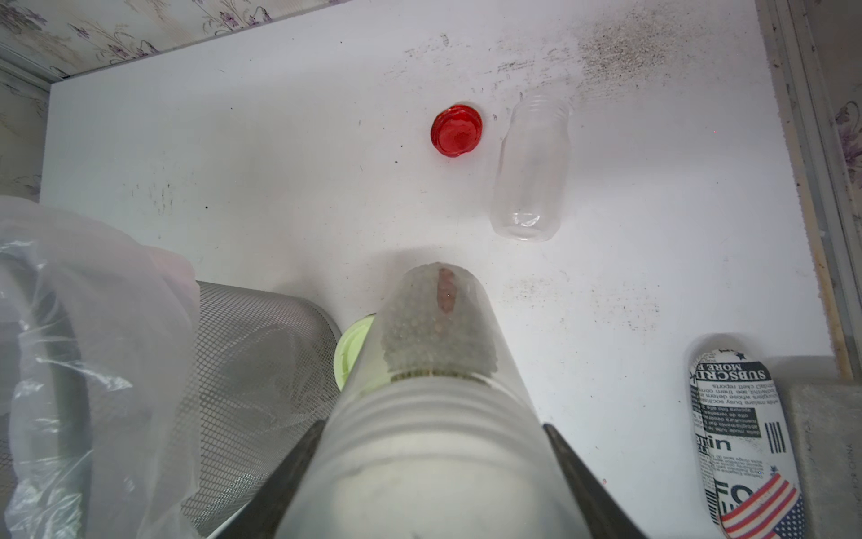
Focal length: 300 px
- What's the actual width across the red lid near <456, 128> in centimetres? Leave out the unit.
= 6.6
